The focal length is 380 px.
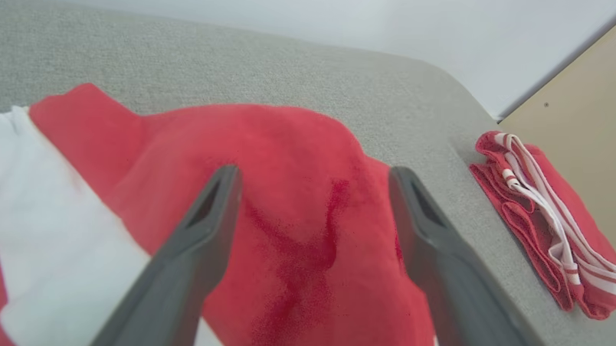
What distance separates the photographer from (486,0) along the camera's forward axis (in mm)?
736

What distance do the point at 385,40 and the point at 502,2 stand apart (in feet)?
0.913

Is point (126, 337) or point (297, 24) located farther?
point (297, 24)

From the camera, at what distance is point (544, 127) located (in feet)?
3.793

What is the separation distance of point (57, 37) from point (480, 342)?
274 mm

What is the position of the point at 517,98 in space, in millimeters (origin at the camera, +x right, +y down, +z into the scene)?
(666, -237, 1175)

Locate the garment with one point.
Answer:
[101,136]

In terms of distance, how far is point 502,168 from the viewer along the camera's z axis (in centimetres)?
35.6

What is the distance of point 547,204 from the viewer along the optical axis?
1.095ft

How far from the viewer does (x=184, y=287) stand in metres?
0.072

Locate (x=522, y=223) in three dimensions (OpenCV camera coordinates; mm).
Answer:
(198, 47, 342)

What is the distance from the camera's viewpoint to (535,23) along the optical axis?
876 millimetres

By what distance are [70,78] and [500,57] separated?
0.983 metres

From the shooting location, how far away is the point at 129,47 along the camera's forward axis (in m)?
0.257

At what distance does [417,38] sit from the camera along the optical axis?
29.13 inches

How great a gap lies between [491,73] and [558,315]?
2.669 ft

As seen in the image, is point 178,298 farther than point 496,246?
No

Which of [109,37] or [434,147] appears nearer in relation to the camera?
[109,37]
